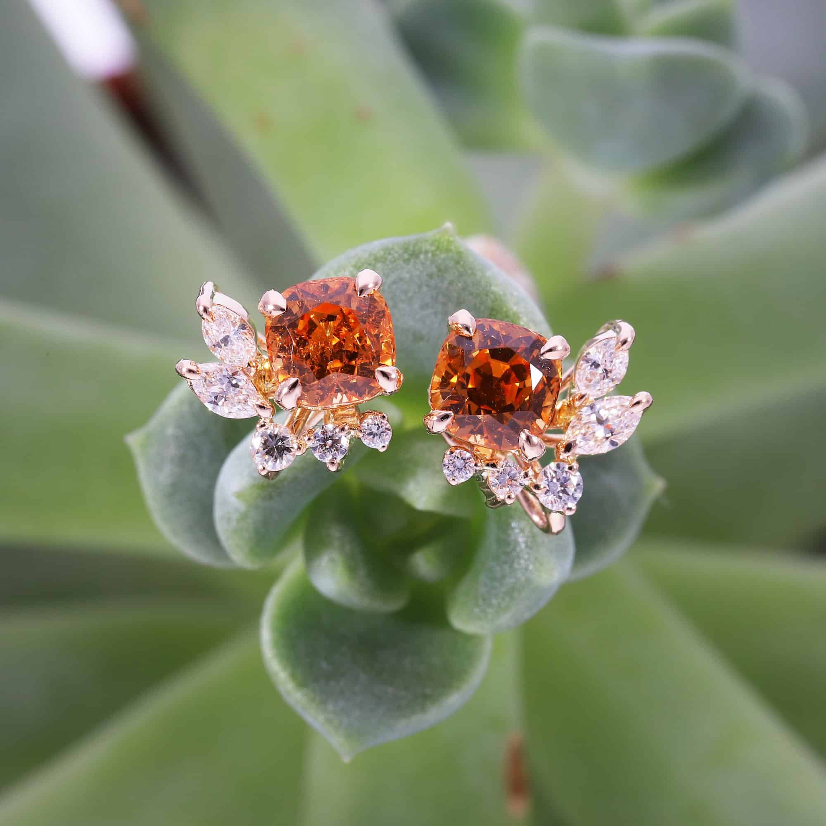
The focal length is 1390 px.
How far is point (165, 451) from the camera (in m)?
0.08
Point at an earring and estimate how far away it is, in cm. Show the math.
Location: (300, 366)
Edge pixels: (176, 371), (393, 365)
Apparent size = √((393 - 176)² + (371 - 365)²) = 217 px
Physical size ≈ 1.1 cm
Depth = focal length × physical size / apparent size = 1390 × 1.1 / 217 = 7.0 cm
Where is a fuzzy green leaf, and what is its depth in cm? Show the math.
Location: (366, 665)
Edge pixels: (261, 638), (474, 689)
Apparent size = √((474 - 261)² + (689 - 638)²) = 219 px
Physical size ≈ 1.2 cm
Depth = focal length × physical size / apparent size = 1390 × 1.2 / 219 = 7.6 cm
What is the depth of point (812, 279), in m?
0.10
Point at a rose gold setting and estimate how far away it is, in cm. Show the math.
Location: (510, 394)
Edge pixels: (431, 405), (637, 417)
Apparent size = √((637 - 431)² + (417 - 405)²) = 206 px
Physical size ≈ 1.1 cm
Depth = focal length × physical size / apparent size = 1390 × 1.1 / 206 = 7.4 cm
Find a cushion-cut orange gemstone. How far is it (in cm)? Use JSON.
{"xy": [494, 384], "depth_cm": 7.4}
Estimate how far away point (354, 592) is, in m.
0.07
